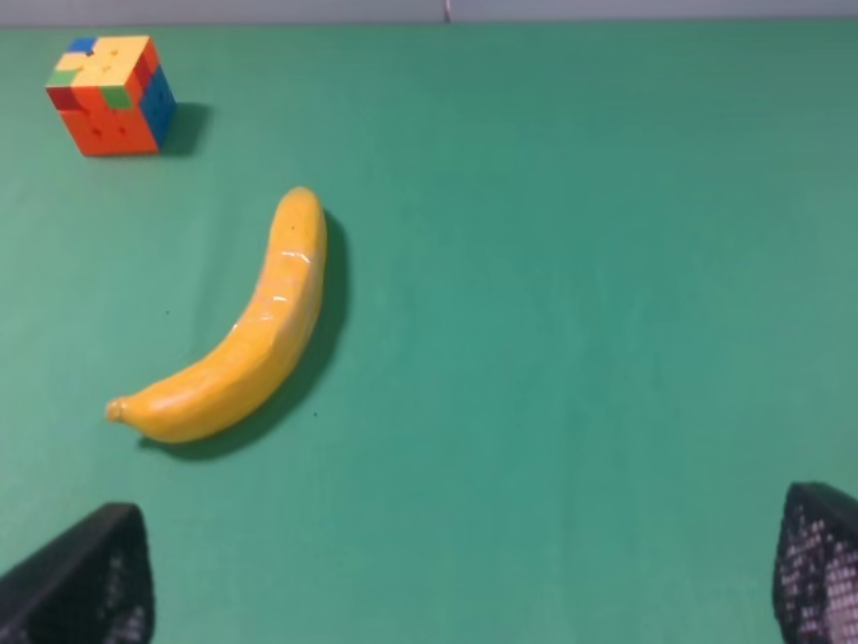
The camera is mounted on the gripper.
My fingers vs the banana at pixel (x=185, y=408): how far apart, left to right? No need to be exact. left by 0.11 metres
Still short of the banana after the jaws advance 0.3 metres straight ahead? no
